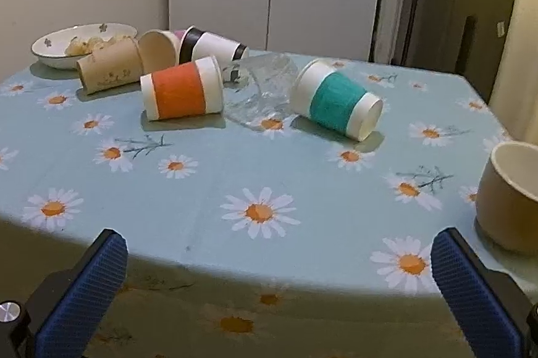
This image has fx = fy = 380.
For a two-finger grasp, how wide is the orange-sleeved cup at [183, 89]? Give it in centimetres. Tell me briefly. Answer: Maybe 6.2 centimeters.
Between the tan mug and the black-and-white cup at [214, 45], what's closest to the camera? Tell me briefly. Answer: Should be the tan mug.
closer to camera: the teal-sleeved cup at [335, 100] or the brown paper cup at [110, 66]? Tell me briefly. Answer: Looks like the teal-sleeved cup.
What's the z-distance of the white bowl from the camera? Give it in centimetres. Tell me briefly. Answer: Estimated at 59.2 centimeters.
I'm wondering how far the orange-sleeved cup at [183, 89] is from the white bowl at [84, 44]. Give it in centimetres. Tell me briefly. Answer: Best guess: 30.7 centimeters.
